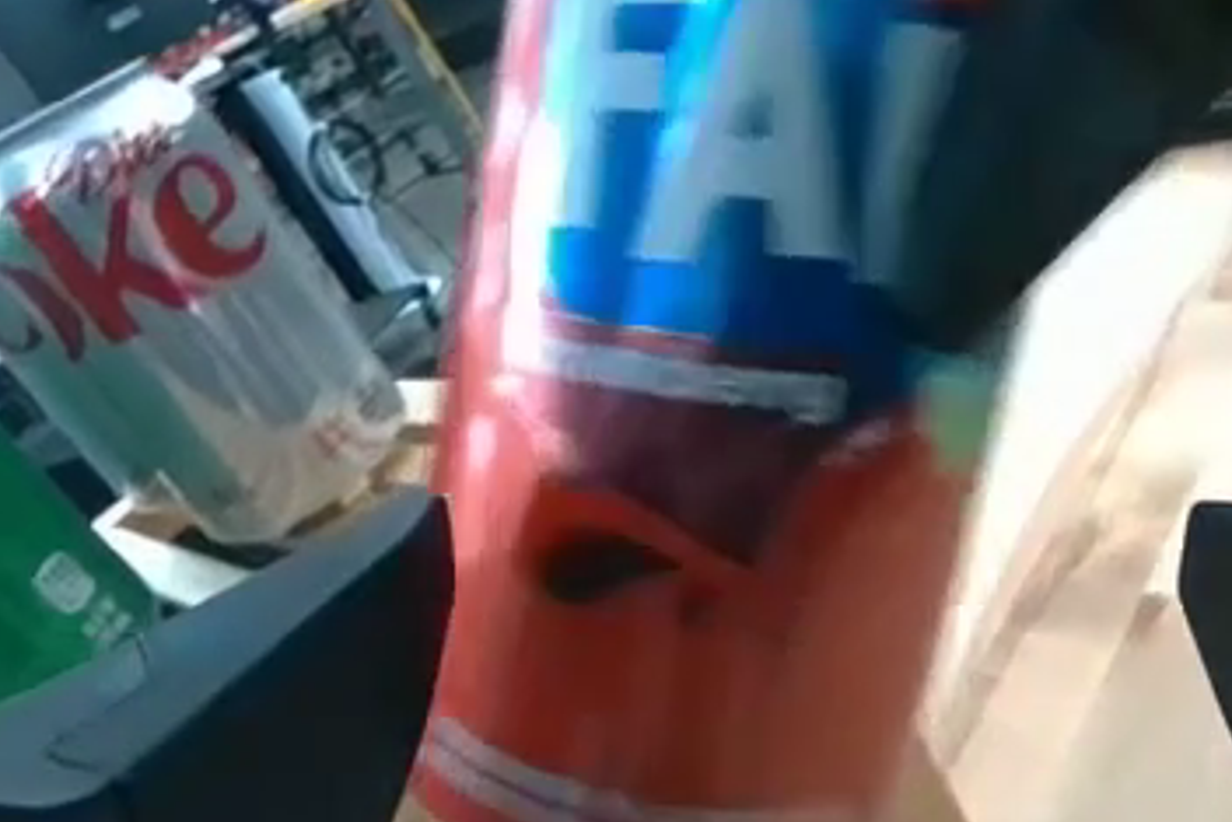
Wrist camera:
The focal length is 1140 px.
Estimate the distance that separates the Coke can at (103, 236) and the red can at (712, 459). Report lengths in cm. Round it. Just the number.
=> 21
Can the hand, opened 4 centimetres, get around the Coke can at (103, 236)?
=> no
The length of the Coke can at (103, 236) is what in cm? Round it. Just the number.
=> 12
Which sits further from the lens, the red can at (712, 459) or the Coke can at (103, 236)?
=> Coke can
